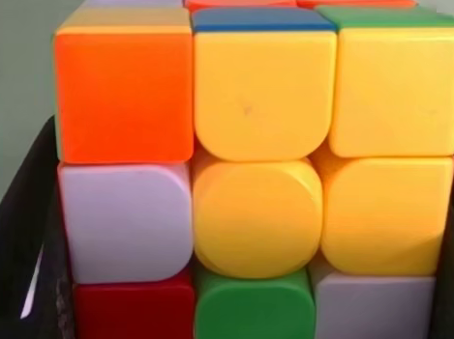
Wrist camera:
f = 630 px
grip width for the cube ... 2.1 centimetres
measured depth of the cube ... 9.9 centimetres
